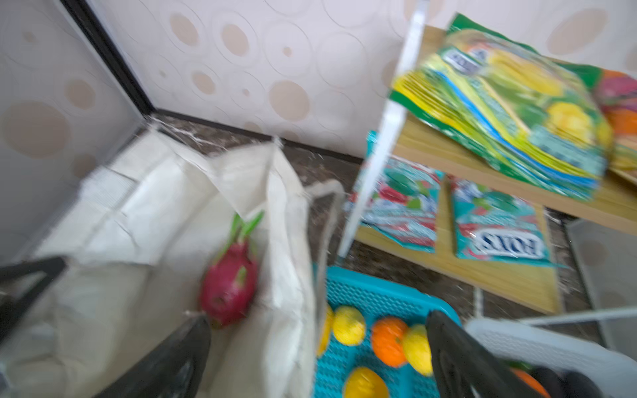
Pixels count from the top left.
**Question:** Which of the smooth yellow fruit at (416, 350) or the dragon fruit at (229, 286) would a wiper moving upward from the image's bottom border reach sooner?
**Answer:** the smooth yellow fruit

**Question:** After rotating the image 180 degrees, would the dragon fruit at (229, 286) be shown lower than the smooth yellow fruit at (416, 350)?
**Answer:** yes

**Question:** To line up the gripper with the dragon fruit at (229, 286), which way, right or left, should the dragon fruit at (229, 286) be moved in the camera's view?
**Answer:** right

